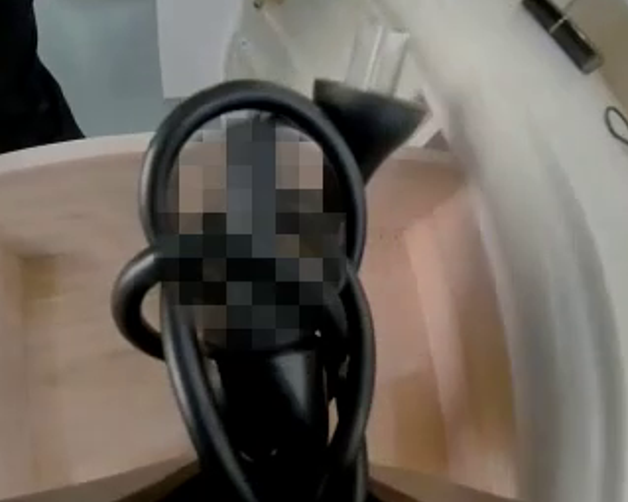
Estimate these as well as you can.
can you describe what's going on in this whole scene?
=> a black object with a looped cord is in the middle of the view, and part of it is pixelated. behind it is a pale, wood-toned container or drawer with a light rim. there are pale surfaces around it, with a small dark item near the top right corner.
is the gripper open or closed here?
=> can't tell from this view
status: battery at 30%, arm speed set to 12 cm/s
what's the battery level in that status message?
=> the battery is at 30%.
Would the point at (270, 451) be more than 2.1 inches from the camera in this shot?
=> Yes.
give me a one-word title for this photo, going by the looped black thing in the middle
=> cord
the depth at the surface at (174, 331)? In inches, please.
=> Roughly 2.4 inches.
